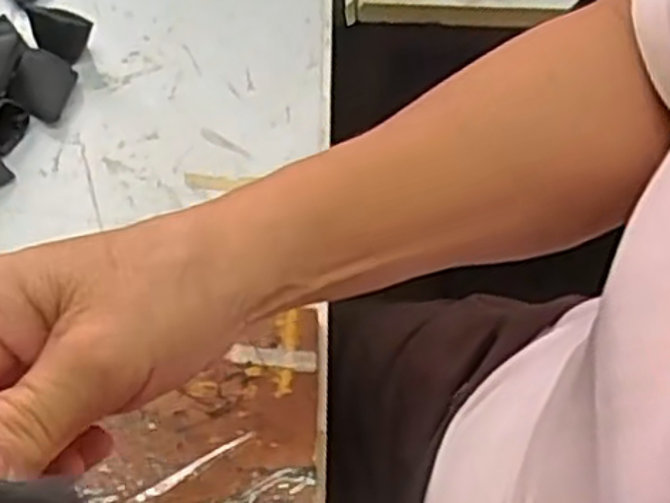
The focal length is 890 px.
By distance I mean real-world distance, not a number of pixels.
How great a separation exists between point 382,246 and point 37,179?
27.8 centimetres

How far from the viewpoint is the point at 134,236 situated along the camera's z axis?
0.237m

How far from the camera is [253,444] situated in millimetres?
435

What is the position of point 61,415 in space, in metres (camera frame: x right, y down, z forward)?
(-0.068, 0.041, 0.212)

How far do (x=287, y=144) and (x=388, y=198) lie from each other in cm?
25.1

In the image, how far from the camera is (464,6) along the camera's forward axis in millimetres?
595

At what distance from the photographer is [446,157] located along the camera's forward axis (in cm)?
30.5

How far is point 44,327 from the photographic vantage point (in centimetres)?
22.2

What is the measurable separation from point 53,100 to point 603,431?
0.373 m

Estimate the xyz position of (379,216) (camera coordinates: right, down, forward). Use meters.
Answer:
(0.013, -0.011, 0.294)

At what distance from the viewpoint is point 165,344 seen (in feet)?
0.736

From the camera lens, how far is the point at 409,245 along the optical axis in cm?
30.8

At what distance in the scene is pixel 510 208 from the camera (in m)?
0.326

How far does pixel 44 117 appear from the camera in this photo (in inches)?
20.68

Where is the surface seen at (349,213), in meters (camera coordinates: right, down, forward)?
(0.003, -0.011, 0.284)

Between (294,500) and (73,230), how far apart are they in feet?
0.648

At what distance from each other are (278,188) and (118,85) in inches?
12.01

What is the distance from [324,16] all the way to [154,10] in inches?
4.23
